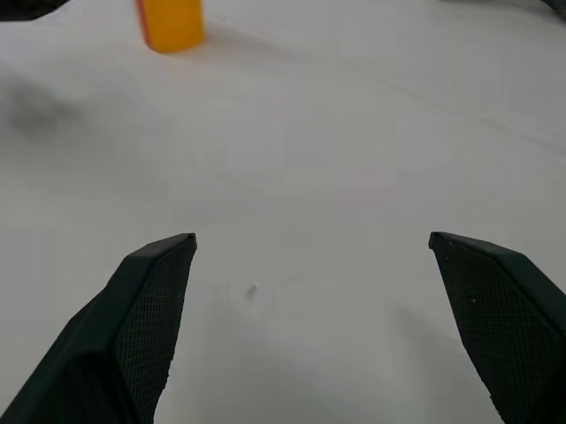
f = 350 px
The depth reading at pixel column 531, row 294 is 0.064 metres.
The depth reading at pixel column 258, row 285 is 0.152 metres.
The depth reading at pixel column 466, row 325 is 0.085 metres.
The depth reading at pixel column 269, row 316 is 0.136 metres.
